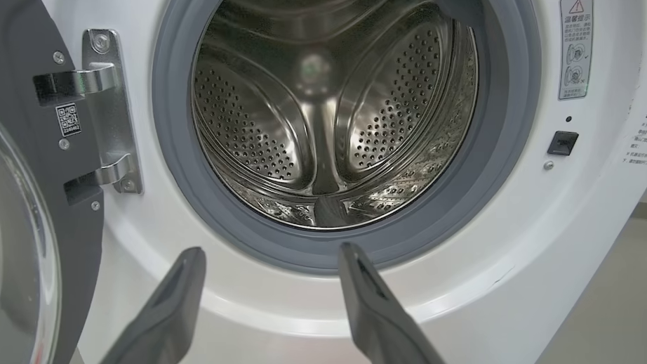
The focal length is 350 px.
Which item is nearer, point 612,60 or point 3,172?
point 3,172

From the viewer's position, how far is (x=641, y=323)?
74.5 cm

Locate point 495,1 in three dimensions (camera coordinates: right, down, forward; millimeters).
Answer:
(118, -124, 251)

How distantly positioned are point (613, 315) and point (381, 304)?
3.070 ft

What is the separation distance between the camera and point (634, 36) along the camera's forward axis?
10.56 inches

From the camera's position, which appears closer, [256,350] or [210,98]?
[256,350]

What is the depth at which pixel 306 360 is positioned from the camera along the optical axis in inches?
15.57

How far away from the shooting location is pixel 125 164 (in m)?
0.26

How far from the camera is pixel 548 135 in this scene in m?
0.31

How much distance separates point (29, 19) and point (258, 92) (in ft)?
1.34

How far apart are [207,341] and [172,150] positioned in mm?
227

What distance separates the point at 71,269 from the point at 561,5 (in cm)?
39.8

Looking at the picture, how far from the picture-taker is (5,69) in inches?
6.11

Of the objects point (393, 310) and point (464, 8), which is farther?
point (464, 8)

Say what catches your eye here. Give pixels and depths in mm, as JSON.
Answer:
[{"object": "steel drum", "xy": [324, 98], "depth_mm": 585}]

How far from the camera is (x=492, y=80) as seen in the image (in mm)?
297

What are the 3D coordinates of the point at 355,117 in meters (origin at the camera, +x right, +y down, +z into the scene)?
(0.052, -0.107, 0.582)

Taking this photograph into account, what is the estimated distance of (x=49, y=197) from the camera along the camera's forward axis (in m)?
0.19
